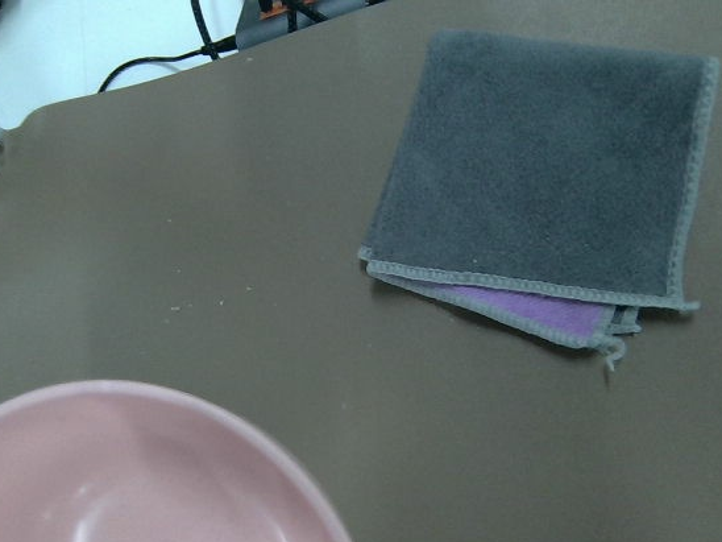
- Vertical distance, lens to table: 28.1 centimetres
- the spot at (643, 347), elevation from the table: 0.0 centimetres
